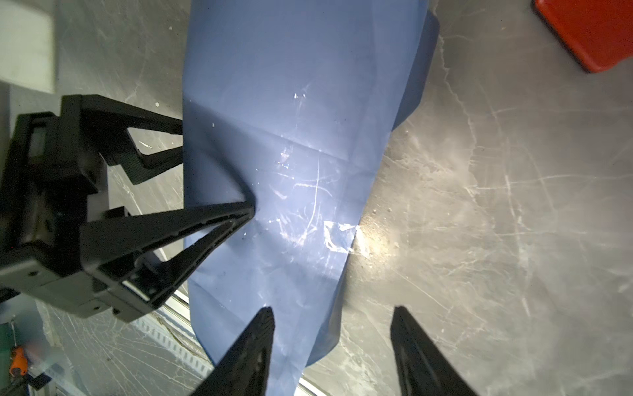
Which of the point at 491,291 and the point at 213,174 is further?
the point at 491,291

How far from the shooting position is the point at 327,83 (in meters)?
0.113

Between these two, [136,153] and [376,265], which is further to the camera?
[376,265]

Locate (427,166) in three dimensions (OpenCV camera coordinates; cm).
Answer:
(8.1, -2.0, 18.7)

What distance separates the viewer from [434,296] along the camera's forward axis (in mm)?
219

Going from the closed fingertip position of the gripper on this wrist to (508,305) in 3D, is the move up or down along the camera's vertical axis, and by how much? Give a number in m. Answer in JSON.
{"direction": "down", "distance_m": 0.047}

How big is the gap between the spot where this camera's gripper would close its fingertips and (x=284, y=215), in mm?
69

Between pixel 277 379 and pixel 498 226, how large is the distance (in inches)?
8.45

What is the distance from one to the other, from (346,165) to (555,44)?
0.523 ft

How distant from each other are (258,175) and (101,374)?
0.652 meters

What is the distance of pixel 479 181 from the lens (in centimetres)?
17.9

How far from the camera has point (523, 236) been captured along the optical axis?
183 millimetres

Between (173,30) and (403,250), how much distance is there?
0.976 feet

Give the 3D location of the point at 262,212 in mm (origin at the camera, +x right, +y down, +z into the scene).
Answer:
(-46, 14, 150)

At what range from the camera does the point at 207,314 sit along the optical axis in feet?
0.609

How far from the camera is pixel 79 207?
118 mm

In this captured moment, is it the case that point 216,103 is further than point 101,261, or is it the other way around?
point 216,103

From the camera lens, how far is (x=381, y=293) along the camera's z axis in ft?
0.768

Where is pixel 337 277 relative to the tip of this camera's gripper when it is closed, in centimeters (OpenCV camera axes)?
(0.5, 0.3, 5.2)

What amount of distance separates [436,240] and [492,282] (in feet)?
0.201

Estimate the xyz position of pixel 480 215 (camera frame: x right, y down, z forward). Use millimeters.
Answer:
(125, 19, 187)

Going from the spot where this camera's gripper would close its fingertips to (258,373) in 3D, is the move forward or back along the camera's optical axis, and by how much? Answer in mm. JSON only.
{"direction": "back", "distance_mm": 20}

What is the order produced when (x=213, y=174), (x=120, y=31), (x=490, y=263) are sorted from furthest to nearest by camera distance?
1. (x=120, y=31)
2. (x=490, y=263)
3. (x=213, y=174)

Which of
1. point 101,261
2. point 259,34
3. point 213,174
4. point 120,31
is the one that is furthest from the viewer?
point 120,31

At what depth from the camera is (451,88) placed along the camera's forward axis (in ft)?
0.547

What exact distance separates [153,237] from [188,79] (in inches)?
3.62

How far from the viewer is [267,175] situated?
14.0 centimetres
